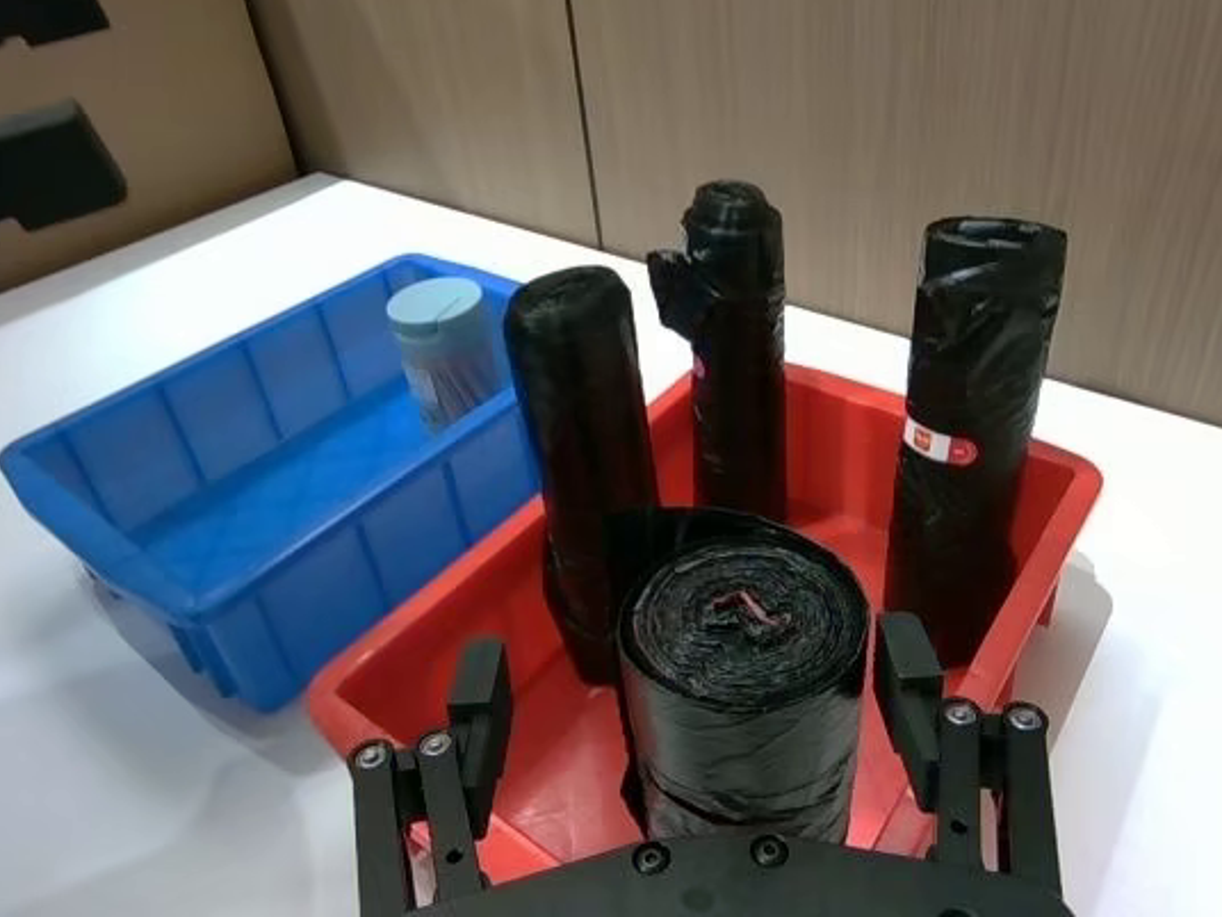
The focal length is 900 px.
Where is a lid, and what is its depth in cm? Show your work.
Position in the image: (438, 306)
Edge pixels: (386, 310), (479, 310)
Size in the image = 479 - 386 = 93 px
Physical size ≈ 4.9 cm
Distance = focal length * physical size / size in the image = 900 * 4.9 / 93 = 47.4 cm
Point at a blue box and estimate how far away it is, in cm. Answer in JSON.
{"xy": [261, 493], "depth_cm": 46.5}
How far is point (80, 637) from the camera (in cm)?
39.5
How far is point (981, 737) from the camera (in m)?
0.14
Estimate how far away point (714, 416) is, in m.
0.38
